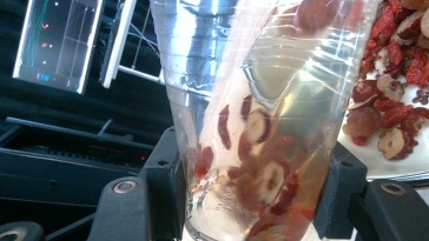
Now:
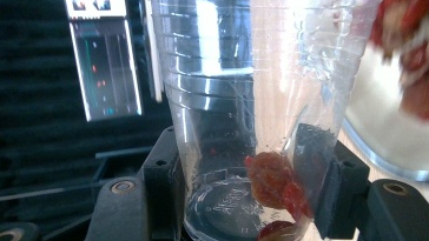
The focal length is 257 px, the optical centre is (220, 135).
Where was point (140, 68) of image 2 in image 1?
[98, 48]
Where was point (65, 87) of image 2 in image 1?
[1, 32]
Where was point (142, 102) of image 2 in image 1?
[85, 83]
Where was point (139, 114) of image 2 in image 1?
[78, 93]
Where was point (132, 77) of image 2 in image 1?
[86, 53]
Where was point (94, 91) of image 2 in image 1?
[36, 50]
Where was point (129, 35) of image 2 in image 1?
[98, 12]
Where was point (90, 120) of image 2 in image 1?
[16, 78]
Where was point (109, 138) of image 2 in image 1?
[32, 105]
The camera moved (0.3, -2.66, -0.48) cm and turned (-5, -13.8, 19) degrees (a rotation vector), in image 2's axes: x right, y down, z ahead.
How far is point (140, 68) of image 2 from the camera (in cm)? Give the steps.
Same point in image 1: (98, 48)
Lens distortion: small
Without the rotation = (98, 48) rotated by (5, 13.8, -19) degrees = (141, 64)
Parallax in y = 64 − 68 = -4 px, too small to triangulate
Depth by eye ≈ 190.7 cm
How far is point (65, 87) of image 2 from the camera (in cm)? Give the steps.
Same point in image 1: (1, 32)
Lens distortion: small
Without the rotation = (1, 32) rotated by (5, 13.8, -19) degrees = (66, 83)
Parallax in y = 83 − 87 = -4 px, too small to triangulate
Depth by eye ≈ 187.7 cm
